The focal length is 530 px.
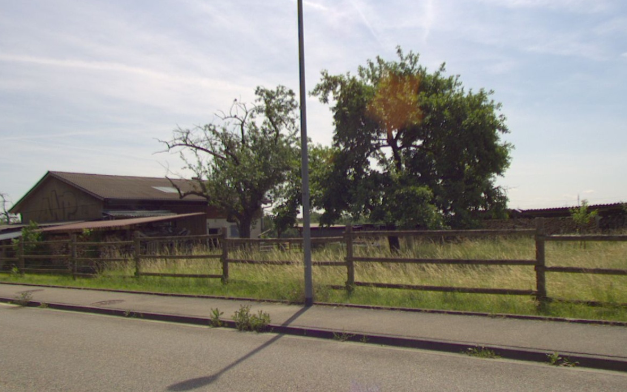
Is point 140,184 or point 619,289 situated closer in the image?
point 619,289

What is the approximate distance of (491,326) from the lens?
25.0ft

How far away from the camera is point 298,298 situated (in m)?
10.6

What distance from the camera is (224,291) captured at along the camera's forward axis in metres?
12.3

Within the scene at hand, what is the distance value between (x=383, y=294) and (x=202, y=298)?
429 cm

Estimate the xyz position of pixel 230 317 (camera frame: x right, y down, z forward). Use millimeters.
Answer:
(-1511, 2175, 9603)

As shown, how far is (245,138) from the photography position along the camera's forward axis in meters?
29.6

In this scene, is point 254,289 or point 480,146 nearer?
point 254,289

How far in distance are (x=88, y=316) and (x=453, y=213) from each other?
12778mm

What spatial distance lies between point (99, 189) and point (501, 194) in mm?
27910

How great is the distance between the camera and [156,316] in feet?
33.8

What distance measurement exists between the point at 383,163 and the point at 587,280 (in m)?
12.9

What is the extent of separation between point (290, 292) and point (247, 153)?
16331 mm

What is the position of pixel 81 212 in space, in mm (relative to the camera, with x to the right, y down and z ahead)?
(-16195, 1119, 37126)

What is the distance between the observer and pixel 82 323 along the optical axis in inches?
397

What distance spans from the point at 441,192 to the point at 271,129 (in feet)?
34.7

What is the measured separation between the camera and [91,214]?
1418 inches

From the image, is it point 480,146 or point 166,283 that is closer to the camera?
point 166,283

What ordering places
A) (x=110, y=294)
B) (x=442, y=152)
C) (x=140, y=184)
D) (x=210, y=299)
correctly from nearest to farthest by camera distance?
(x=210, y=299) → (x=110, y=294) → (x=442, y=152) → (x=140, y=184)

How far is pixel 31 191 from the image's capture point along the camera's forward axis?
42.2m

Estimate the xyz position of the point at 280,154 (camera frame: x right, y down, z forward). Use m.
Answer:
(-1.78, -2.21, 29.23)

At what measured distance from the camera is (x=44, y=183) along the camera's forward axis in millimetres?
40766

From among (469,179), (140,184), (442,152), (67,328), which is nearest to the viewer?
(67,328)
